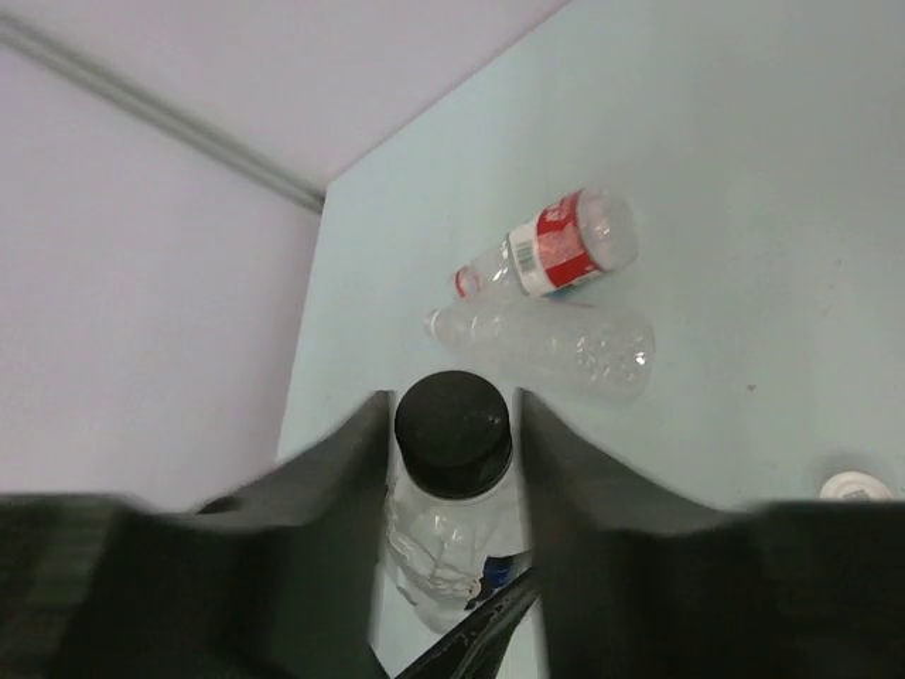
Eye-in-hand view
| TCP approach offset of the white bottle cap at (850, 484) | 36 millimeters |
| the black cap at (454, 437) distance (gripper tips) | 20 millimeters |
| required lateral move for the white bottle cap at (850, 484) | right |
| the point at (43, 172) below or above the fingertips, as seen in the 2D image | above |
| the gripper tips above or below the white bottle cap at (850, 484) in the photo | above |
